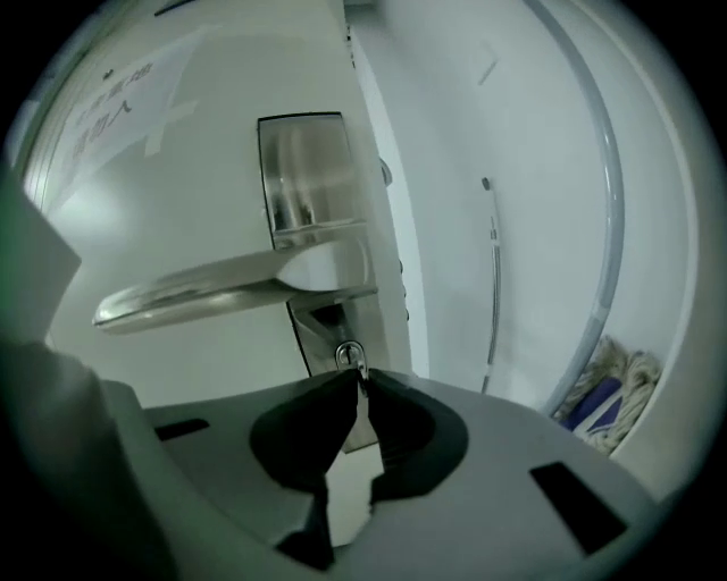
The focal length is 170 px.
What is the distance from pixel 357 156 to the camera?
12.8 cm

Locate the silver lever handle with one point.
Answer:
(226, 284)

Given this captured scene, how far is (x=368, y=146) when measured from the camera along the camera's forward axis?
0.130 metres

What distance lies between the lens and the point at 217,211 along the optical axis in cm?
10.7

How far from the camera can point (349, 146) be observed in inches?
4.88

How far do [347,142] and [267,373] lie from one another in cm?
22.1

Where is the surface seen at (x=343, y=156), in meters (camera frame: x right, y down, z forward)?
(-0.018, -0.112, 0.124)

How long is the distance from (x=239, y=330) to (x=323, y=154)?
0.164 metres

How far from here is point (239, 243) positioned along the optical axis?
11.7 centimetres

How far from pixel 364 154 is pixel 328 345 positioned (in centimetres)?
16.8

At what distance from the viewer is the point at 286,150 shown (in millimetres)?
111

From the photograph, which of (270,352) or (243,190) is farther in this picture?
(270,352)

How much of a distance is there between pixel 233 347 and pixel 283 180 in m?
0.147

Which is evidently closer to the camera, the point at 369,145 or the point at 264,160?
the point at 264,160

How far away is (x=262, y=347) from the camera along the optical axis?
0.439 feet

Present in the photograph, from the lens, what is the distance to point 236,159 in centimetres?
10.3

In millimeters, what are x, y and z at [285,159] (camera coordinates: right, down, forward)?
(-64, -105, 113)

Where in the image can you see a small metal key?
[352,356]
